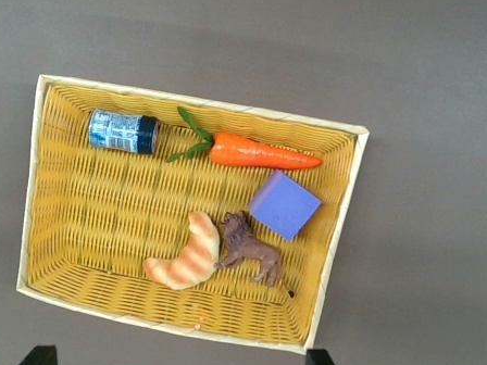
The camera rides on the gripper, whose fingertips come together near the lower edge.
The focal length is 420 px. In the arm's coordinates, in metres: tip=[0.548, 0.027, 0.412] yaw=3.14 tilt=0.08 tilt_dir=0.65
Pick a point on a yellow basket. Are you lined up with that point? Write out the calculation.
Yellow basket: at (38, 215)
Going straight down, the gripper lands at: (221, 199)
Offset right in the picture ≈ -0.234 m
Offset up in the picture ≈ -0.012 m
Picture right, in the arm's axes = (cos(yaw), sin(yaw)) = (cos(3.14), sin(3.14)) = (-1.000, 0.002)
Picture up, in the arm's axes = (-sin(yaw), cos(yaw)) = (-0.002, -1.000)
Move = offset right × picture right + offset up × picture up = -0.234 × (-1.000, 0.002) + (-0.012) × (-0.002, -1.000) = (0.234, 0.012) m
Goal = tip + move = (0.548, 0.027) + (0.234, 0.012) = (0.782, 0.039) m
Length of the move = √(0.234² + 0.012²) = 0.234 m
Lined up (within 0.02 m)? 0.234 ≥ 0.02, so no
